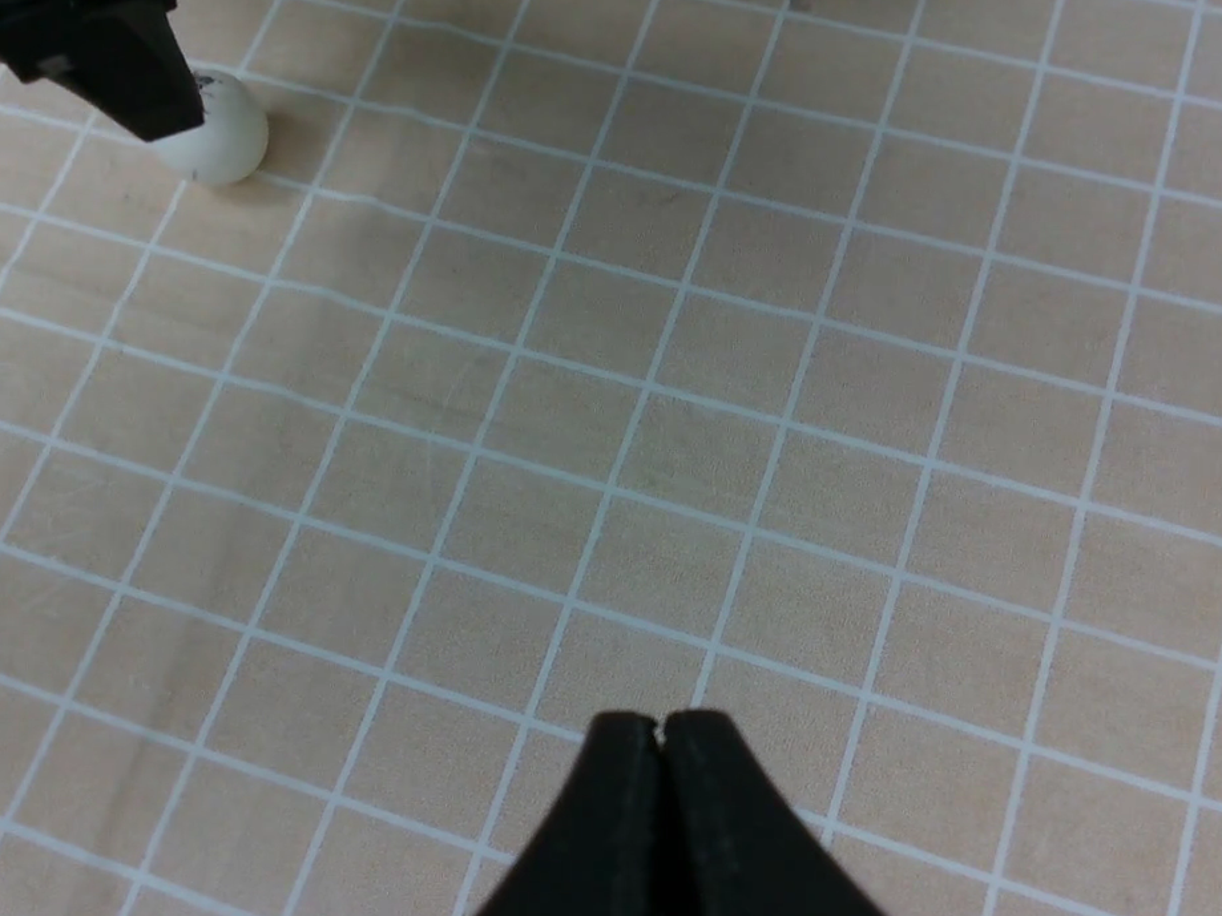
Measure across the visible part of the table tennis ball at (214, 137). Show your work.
Physical size ≈ 3.9 cm
Edge pixels: (190, 180), (245, 86)
Size in pixels = sqrt((245 - 190)^2 + (180 - 86)^2) = 109 px
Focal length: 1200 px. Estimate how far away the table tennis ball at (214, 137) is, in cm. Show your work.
Distance from the camera = focal length * physical size / size in pixels = 1200 * 3.9 / 109 = 42.9 cm
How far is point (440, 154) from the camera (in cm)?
44.4
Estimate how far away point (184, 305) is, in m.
0.433
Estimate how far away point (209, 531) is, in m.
0.404
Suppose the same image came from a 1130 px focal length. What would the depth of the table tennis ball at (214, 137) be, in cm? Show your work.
Distance from the camera = focal length * physical size / size in pixels = 1130 * 3.9 / 109 = 40.4 cm
